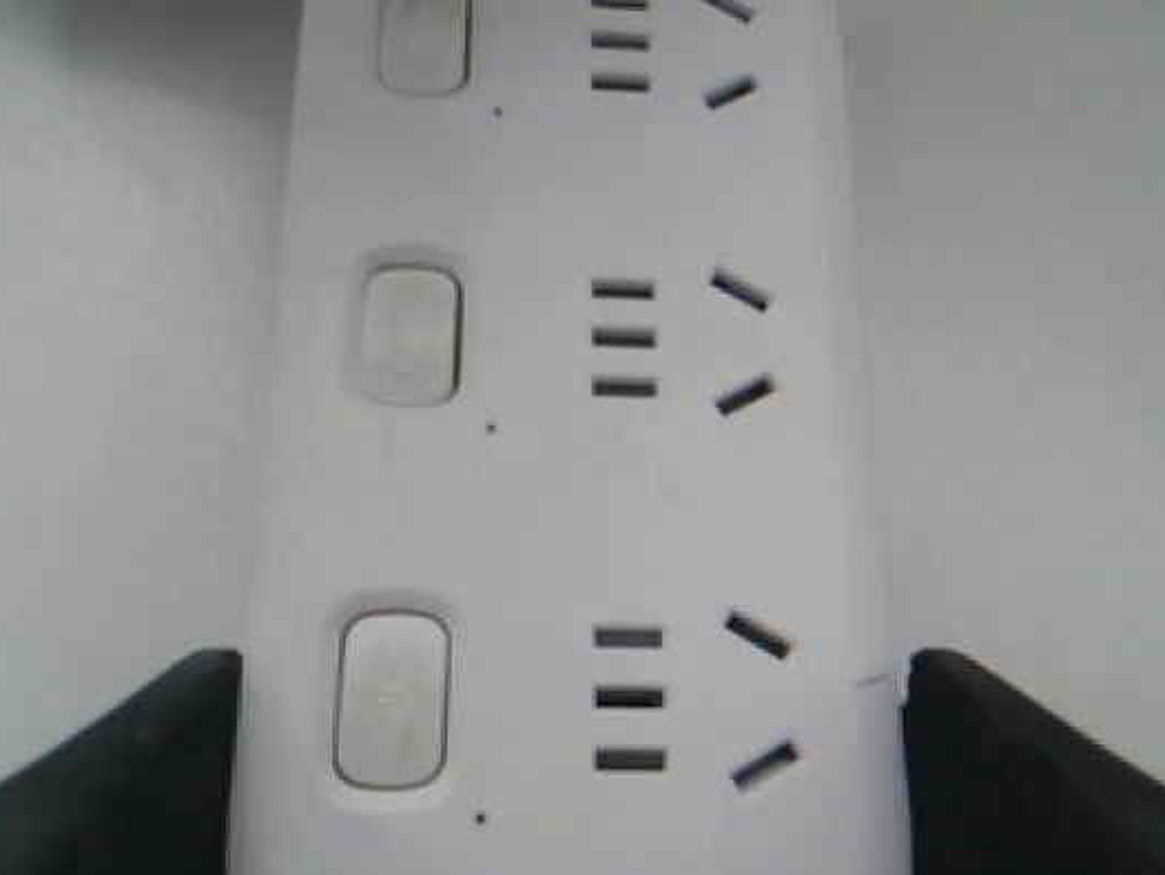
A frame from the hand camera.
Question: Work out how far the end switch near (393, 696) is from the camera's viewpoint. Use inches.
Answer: ~4.5 inches

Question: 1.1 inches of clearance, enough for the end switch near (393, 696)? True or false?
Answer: true

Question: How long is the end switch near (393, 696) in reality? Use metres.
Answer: ~0.018 metres

